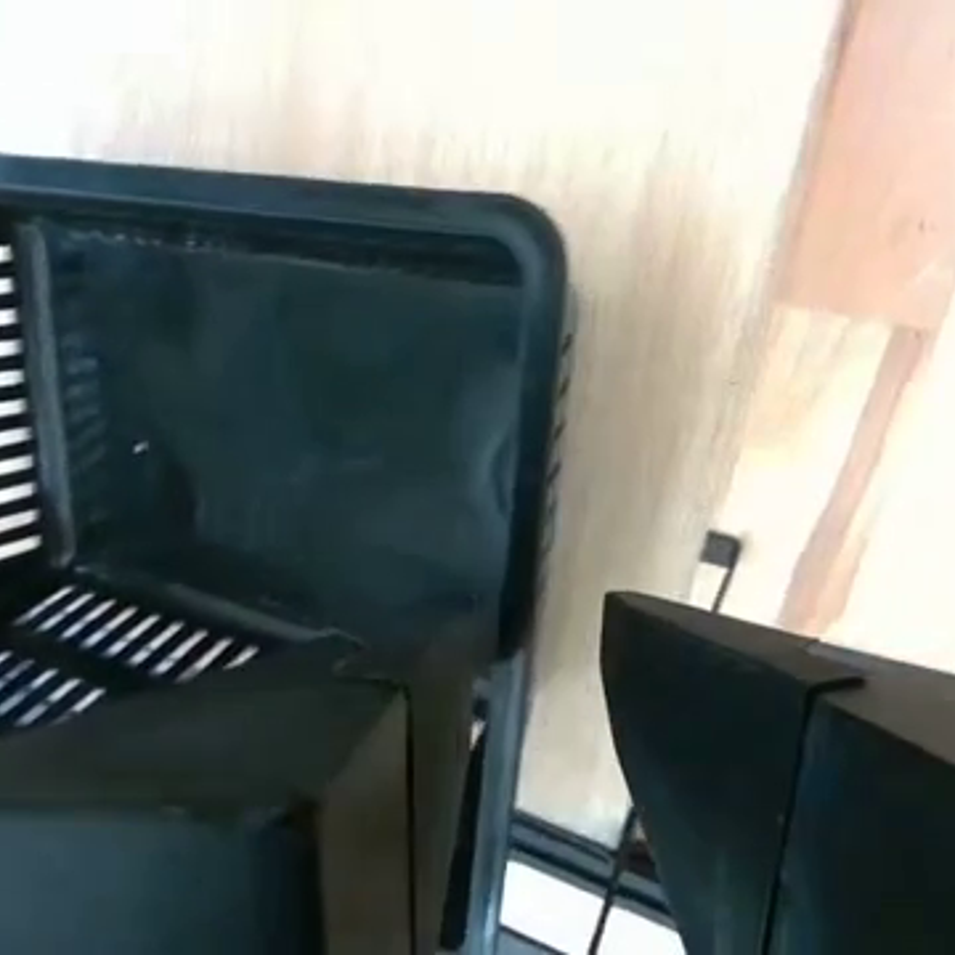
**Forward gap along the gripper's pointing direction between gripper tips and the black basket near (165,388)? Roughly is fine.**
Approx. 23 centimetres

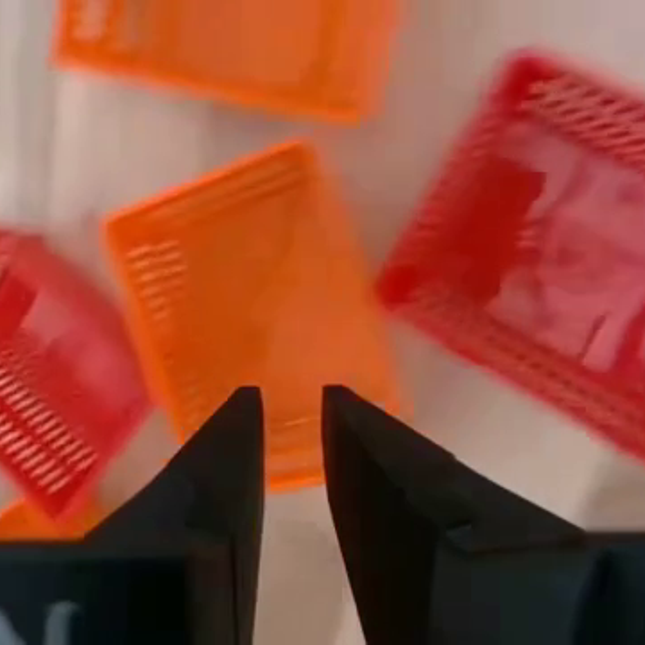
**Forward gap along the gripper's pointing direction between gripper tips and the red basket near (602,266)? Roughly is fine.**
Approx. 15 centimetres

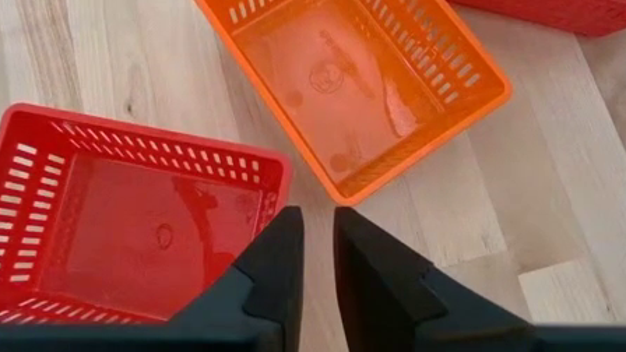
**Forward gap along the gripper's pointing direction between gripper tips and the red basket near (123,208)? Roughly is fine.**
Approx. 15 centimetres

